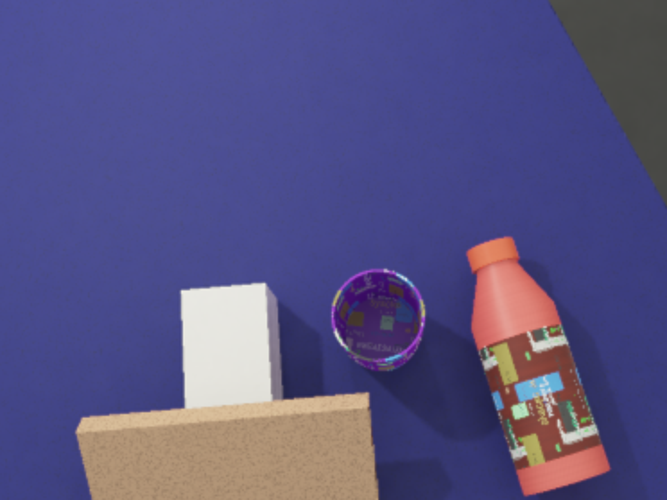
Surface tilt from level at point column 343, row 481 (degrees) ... 36 degrees
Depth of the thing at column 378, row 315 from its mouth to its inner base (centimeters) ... 7.0 centimeters
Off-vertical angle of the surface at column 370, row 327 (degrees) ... 90 degrees
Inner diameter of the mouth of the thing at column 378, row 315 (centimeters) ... 5.0 centimeters
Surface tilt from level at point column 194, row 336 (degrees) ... 0 degrees
